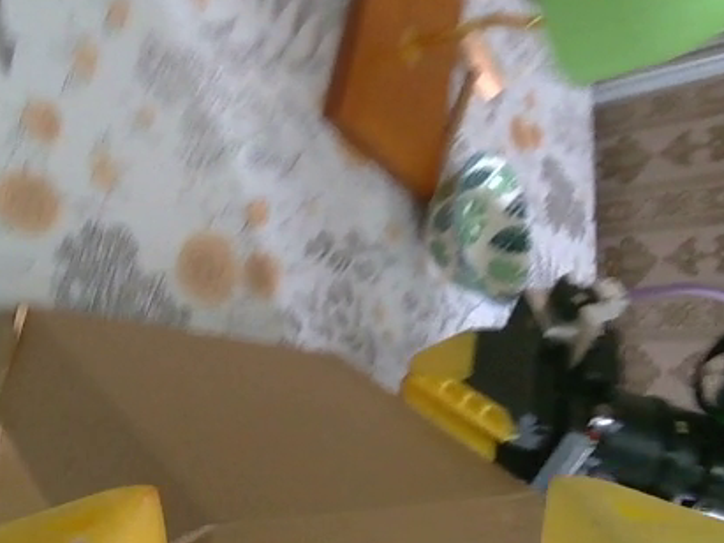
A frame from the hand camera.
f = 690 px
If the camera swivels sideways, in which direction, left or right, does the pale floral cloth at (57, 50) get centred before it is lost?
Left.
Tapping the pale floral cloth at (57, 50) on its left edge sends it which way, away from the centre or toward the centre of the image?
Toward the centre.
